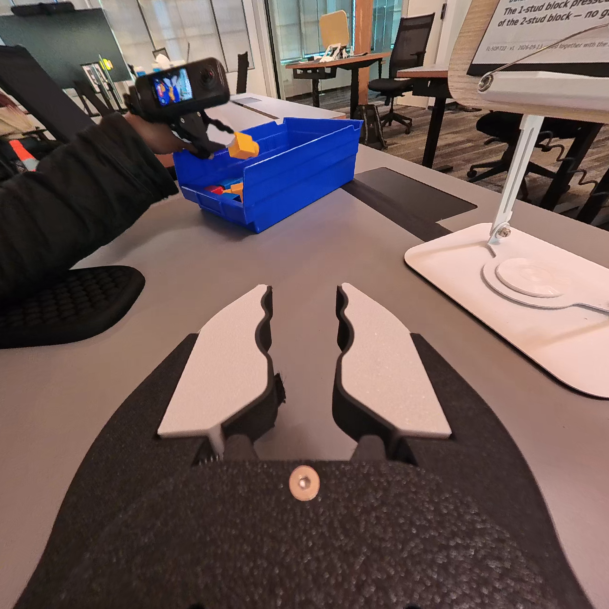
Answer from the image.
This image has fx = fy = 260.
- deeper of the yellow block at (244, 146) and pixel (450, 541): The yellow block at (244, 146)
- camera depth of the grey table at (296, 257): 35.7 centimetres
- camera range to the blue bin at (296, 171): 40.3 centimetres
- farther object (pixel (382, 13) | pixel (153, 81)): Pixel (382, 13)
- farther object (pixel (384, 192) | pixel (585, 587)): Pixel (384, 192)
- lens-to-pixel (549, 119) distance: 132.0 centimetres
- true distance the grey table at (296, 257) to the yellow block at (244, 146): 27.0 centimetres
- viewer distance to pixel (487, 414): 6.7 centimetres
